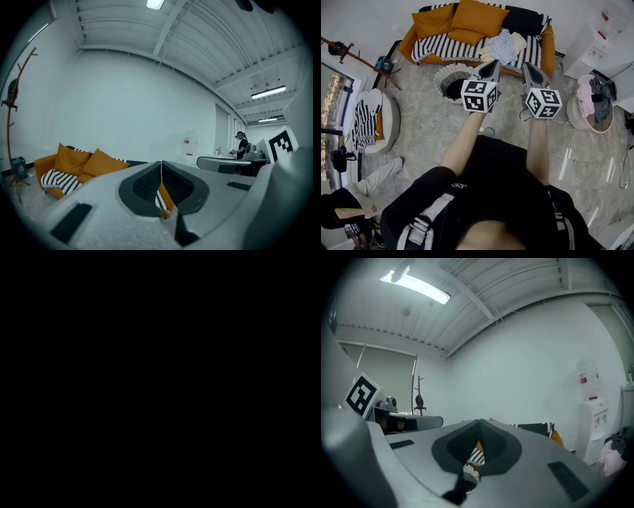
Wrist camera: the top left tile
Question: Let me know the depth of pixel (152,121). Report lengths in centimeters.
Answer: 132.2

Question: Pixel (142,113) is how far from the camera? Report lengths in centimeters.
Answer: 126.5

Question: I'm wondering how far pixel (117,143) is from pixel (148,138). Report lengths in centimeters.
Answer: 51.8

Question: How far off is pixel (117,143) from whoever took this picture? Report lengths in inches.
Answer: 42.1

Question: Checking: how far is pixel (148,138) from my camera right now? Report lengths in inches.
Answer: 50.0

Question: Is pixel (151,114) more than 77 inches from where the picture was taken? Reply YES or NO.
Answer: NO

